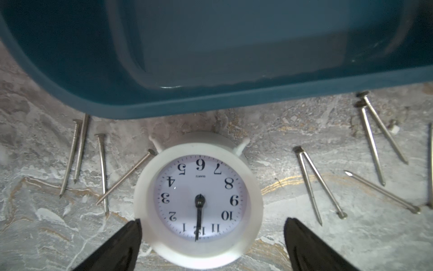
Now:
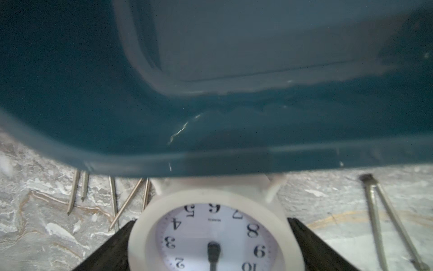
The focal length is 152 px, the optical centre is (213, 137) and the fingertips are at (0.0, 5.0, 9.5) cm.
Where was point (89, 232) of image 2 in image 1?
[79, 214]
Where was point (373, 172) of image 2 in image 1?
[301, 144]
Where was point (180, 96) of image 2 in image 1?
[160, 91]
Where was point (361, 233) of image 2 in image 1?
[300, 194]
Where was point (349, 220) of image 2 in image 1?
[290, 183]
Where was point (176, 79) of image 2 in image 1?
[156, 78]
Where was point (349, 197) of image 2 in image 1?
[288, 165]
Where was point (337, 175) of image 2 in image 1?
[278, 148]
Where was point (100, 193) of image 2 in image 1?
[91, 175]
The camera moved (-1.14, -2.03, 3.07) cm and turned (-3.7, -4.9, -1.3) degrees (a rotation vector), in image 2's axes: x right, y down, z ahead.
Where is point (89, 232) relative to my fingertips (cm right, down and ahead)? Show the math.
Same point in image 1: (79, 214)
Lens distortion: small
Corrected for the turn = (79, 214) rotated by (3.7, 4.9, 1.3) degrees = (102, 195)
Disparity in y = 195 − 232 = -37 px
Pixels from centre = 195 − 137 = 58 px
Depth = (focal length × move down − pixels from centre × move ahead) ÷ disparity = (152 × (-2.03) − 58 × 3.07) ÷ (-37) = (-308.56 − 178.06) ÷ (-37) = -486.62 ÷ (-37) = 13.2 cm
Right of the camera ≈ -10.8 cm
Down from the camera ≈ 7.8 cm
Offset = (right, down, depth) − fingertips = (-10.8, 7.8, 13.2) − (0.0, 5.0, 9.5) = (-10.8, 2.8, 3.7) cm
Is that point where the fingertips would close? no
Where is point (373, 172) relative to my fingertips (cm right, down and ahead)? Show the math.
Same point in image 1: (301, 144)
Lens distortion: small
Corrected for the turn = (301, 144) rotated by (3.7, 4.9, 1.3) degrees = (319, 137)
Disparity in x = 319 − 373 = -54 px
Pixels from centre = 319 − 213 = 106 px
Depth = (focal length × move right − pixels from centre × move ahead) ÷ disparity = (152 × (-1.14) − 106 × 3.07) ÷ (-54) = (-173.28 − 325.42) ÷ (-54) = -498.7 ÷ (-54) = 9.2 cm
Right of the camera ≈ 9.8 cm
Down from the camera ≈ 2.0 cm
Offset = (right, down, depth) − fingertips = (9.8, 2.0, 9.2) − (0.0, 5.0, 9.5) = (9.8, -3.0, -0.3) cm
Is that point where the fingertips would close? no
